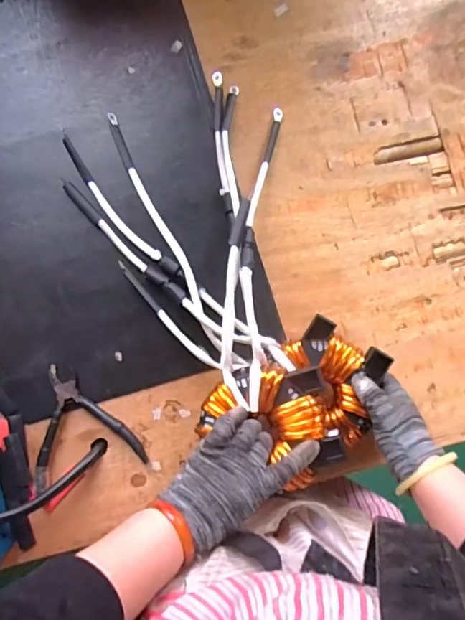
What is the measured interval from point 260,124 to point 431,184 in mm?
238

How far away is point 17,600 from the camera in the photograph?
289mm

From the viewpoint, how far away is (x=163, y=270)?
1.835ft

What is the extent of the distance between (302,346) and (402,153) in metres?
0.30

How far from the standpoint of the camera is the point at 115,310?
0.57 meters

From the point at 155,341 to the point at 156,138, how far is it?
25.5 centimetres

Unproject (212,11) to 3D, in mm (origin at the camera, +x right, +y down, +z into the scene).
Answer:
(-27, -389, 601)

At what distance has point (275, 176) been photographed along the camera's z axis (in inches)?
23.34

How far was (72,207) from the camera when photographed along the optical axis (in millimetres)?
566

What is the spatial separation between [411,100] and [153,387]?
1.658 ft

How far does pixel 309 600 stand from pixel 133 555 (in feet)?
0.65

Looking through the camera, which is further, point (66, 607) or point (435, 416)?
point (435, 416)

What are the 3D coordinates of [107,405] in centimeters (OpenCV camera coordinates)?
(-15.1, 11.5, 55.7)

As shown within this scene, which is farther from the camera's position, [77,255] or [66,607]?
[77,255]

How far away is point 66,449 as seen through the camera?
1.801 feet

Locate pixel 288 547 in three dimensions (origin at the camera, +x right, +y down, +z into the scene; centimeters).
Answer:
(5.6, 23.5, 45.6)

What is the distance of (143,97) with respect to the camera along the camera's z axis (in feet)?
1.92

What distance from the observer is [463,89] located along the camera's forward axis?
62.0 cm

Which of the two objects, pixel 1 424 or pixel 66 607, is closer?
pixel 66 607

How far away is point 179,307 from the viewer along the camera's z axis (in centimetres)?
54.8

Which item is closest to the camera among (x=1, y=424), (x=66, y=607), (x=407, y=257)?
(x=66, y=607)

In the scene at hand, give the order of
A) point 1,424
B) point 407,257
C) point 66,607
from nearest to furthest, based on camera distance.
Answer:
1. point 66,607
2. point 1,424
3. point 407,257

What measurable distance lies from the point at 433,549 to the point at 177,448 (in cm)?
37.0
